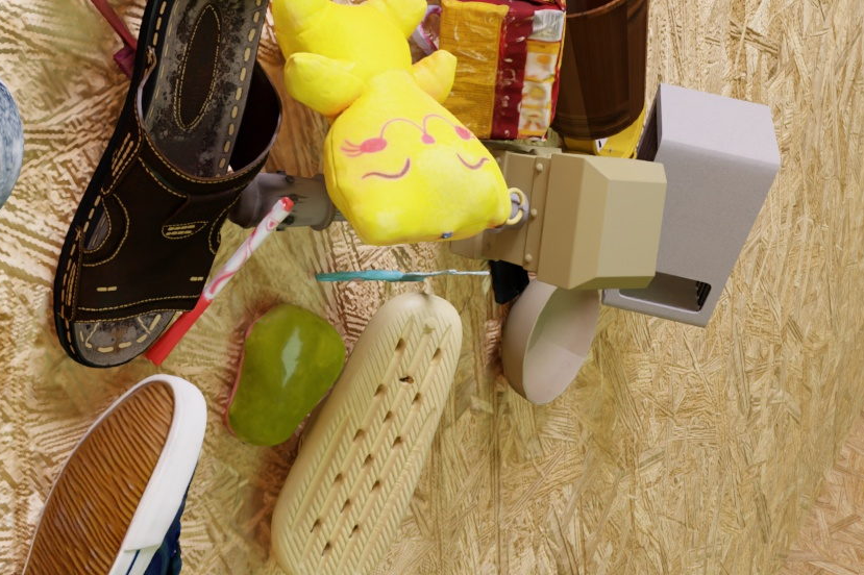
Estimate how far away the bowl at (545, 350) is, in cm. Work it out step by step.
Edge pixels: (538, 280), (538, 404)
Actual size across the line of sight ≈ 13.3 cm
Apparent size = 404 − 280 = 124 px
Focal length ≈ 960 px
Depth = focal length × actual size / apparent size = 960 × 13.3 / 124 = 103.0 cm
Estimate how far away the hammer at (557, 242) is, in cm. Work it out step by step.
Edge pixels: (240, 195), (660, 247)
Actual size across the line of sight ≈ 32.4 cm
Apparent size = √((660 − 240)² + (247 − 195)²) = 423 px
Depth = focal length × actual size / apparent size = 960 × 32.4 / 423 = 73.5 cm
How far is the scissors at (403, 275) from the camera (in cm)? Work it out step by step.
Edge pixels: (315, 275), (488, 275)
Actual size across the line of sight ≈ 13.9 cm
Apparent size = 488 − 315 = 173 px
Depth = focal length × actual size / apparent size = 960 × 13.9 / 173 = 77.1 cm
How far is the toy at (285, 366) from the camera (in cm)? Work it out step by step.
Edge pixels: (320, 315), (234, 435)
Actual size across the line of sight ≈ 10.9 cm
Apparent size = √((320 − 234)² + (435 − 315)²) = 148 px
Depth = focal length × actual size / apparent size = 960 × 10.9 / 148 = 70.7 cm
